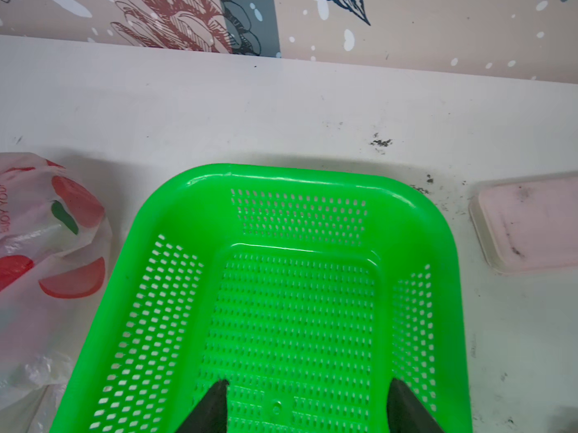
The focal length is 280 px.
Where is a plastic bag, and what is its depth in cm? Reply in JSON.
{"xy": [12, 229], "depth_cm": 24.6}
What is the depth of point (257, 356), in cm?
27.9
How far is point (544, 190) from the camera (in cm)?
30.0
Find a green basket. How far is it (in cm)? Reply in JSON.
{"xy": [283, 282], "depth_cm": 30.7}
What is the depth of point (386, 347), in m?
0.269
